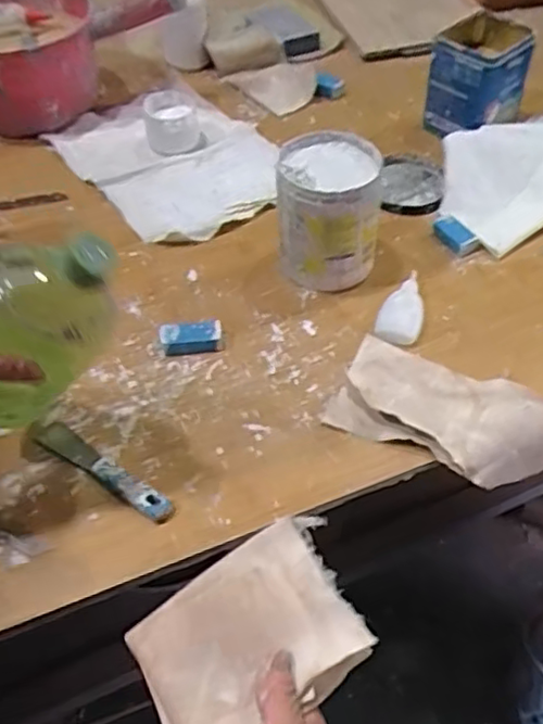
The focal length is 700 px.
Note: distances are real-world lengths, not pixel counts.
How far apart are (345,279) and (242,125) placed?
0.284m

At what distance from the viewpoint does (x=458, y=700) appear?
1.147 meters

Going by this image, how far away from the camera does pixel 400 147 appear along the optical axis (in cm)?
89.3

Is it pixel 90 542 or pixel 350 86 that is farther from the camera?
pixel 350 86

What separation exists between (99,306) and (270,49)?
66.3 centimetres

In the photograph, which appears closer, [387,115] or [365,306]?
[365,306]

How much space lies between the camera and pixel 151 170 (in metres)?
0.831

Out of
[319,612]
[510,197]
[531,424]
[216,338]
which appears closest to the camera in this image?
[319,612]

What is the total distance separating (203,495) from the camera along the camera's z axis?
56.1 cm

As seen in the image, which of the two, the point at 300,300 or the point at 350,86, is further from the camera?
the point at 350,86

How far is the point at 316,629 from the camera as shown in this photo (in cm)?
37.8

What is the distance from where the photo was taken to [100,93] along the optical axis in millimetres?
903

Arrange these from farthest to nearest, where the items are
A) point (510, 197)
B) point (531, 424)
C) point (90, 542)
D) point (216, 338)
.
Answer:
point (510, 197), point (216, 338), point (531, 424), point (90, 542)

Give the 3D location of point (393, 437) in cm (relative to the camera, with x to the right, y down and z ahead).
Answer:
(10.4, 6.5, 58.8)

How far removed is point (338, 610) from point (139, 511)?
0.224 m

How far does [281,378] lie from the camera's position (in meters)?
0.641

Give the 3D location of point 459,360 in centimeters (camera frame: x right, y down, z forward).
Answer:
(17.8, -0.1, 65.4)

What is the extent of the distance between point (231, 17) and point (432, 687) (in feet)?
3.649

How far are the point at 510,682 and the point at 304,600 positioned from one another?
94.5 cm

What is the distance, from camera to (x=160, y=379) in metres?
0.640

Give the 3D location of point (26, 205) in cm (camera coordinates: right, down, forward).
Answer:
(-25.7, -16.4, 79.0)

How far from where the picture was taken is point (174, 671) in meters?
0.403

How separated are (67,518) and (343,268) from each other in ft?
1.134
